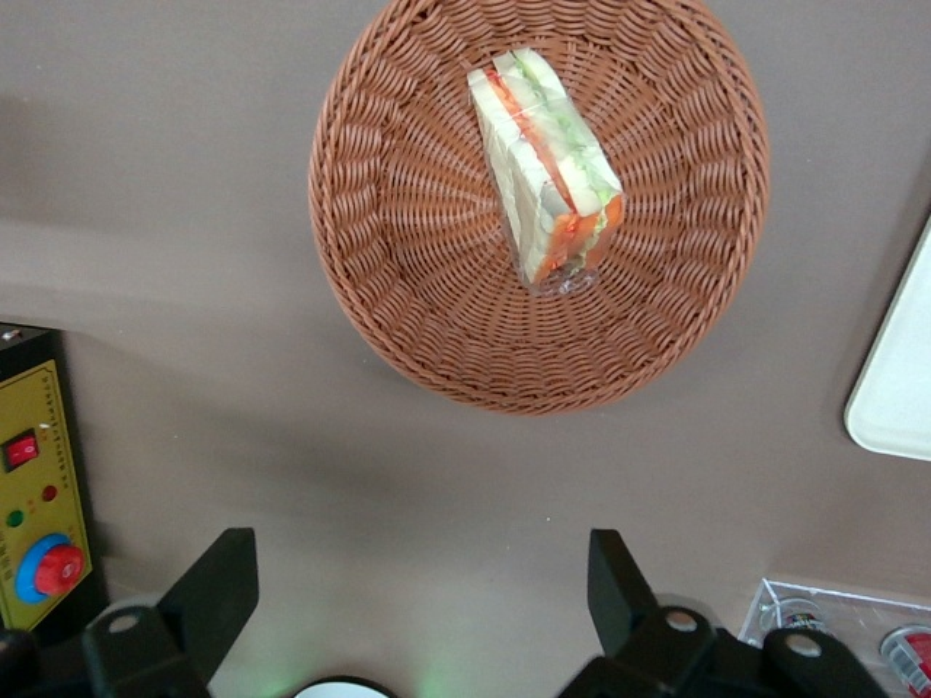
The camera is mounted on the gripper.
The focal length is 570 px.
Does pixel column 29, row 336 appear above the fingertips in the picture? yes
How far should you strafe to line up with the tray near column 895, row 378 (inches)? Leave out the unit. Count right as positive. 13.6
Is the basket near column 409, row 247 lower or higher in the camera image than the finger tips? higher
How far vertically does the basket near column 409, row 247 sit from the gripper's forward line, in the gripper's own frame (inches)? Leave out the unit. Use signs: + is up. 3.5
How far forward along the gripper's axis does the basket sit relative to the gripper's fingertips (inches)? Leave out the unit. 10.9
